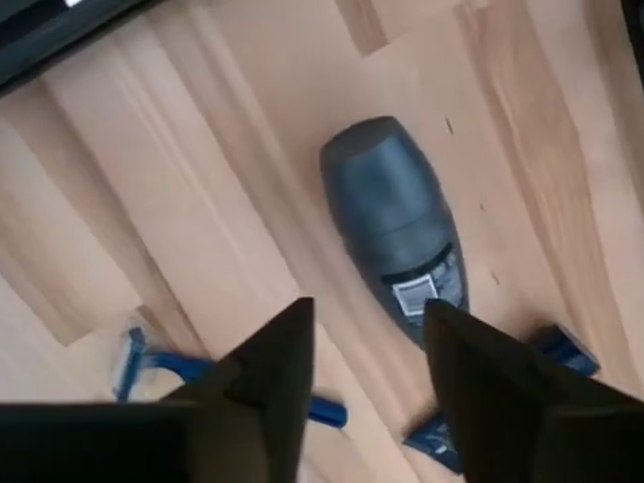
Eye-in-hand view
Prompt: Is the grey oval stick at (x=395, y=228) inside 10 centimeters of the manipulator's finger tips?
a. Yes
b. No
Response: a

